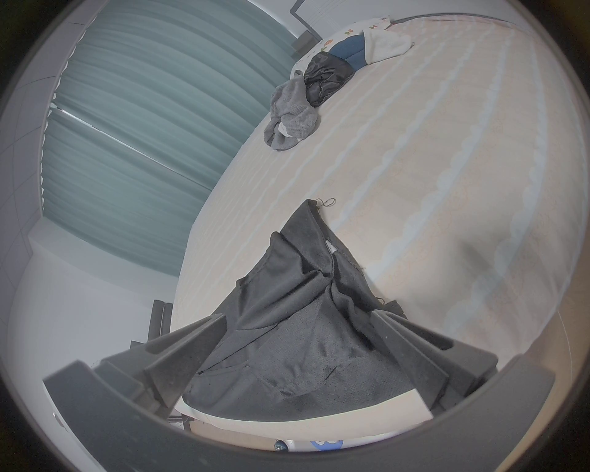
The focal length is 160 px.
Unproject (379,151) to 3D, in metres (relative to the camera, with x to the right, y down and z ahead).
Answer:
(0.112, -0.112, 0.180)

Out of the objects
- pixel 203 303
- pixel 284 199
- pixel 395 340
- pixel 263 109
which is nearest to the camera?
pixel 395 340

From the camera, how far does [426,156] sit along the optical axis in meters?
0.13

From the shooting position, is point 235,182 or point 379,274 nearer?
point 379,274

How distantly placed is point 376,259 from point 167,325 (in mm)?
2513

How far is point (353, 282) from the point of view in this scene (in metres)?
0.14

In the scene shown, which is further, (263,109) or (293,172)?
(263,109)

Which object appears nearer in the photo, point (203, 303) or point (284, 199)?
point (284, 199)

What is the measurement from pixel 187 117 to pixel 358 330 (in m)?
1.84

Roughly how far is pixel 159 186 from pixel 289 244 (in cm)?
195.3

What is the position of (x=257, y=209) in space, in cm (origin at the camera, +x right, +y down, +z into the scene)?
(-8.8, -6.2, 36.8)

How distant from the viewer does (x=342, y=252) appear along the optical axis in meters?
0.17

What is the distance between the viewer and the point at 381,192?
0.16 meters

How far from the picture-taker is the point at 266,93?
117.7cm

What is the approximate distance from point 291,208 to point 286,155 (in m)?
0.19

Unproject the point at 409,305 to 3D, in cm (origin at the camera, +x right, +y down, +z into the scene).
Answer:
(9.1, 5.5, 10.4)

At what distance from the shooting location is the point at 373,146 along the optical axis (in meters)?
0.19

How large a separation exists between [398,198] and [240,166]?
82.6 cm

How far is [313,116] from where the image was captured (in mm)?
313

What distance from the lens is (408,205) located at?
5.23 inches

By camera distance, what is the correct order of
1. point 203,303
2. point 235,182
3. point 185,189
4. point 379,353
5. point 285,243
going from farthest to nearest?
point 185,189, point 235,182, point 203,303, point 285,243, point 379,353

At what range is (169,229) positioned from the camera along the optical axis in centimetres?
172.2

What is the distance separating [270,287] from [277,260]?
4.0cm
